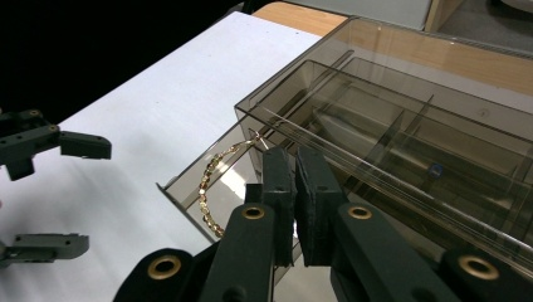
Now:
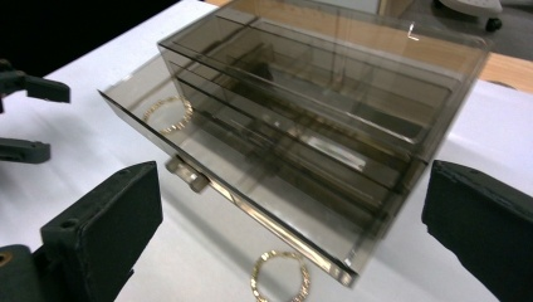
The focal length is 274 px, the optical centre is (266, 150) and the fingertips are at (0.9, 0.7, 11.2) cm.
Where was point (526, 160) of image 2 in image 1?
out of view
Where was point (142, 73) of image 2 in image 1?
[214, 149]
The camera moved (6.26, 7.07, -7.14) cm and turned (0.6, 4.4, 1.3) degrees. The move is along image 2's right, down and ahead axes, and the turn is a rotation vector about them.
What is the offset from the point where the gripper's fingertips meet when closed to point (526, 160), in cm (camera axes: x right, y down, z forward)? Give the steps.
In image 1: out of view, so can't triangulate
Estimated depth ≈ 24.5 cm
Right of the camera ≈ 23.5 cm
Down from the camera ≈ 0.9 cm
Offset = (right, down, depth) − fingertips = (23.5, 0.9, 24.5) − (0.9, 0.7, 11.2) = (22.6, 0.2, 13.3) cm
Between the fingers? no
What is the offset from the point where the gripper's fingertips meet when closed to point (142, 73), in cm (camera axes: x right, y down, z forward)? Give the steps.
In image 1: (214, 149)
Lens distortion: small
Without the rotation = (214, 149) rotated by (-0.6, -4.4, -1.3) degrees = (192, 153)
Disparity in y = 153 − 73 = 80 px
Pixels from centre = 153 − 150 = 3 px
Depth = (focal length × move down − pixels from centre × move ahead) ÷ disparity = (274 × 7.07 − 3 × (-7.14)) ÷ 80 = (1937.18 − (-21.42)) ÷ 80 = 1958.6 ÷ 80 = 24.5 cm
Right of the camera = (x − centre x) × depth ÷ focal length = (142 − 266) × 24.5 ÷ 274 = -11.1 cm
Down from the camera = (y − centre y) × depth ÷ focal length = (73 − 150) × 24.5 ÷ 274 = -6.9 cm
Offset = (right, down, depth) − fingertips = (-11.1, -6.9, 24.5) − (0.9, 0.7, 11.2) = (-12.0, -7.6, 13.3) cm
Between the fingers? no
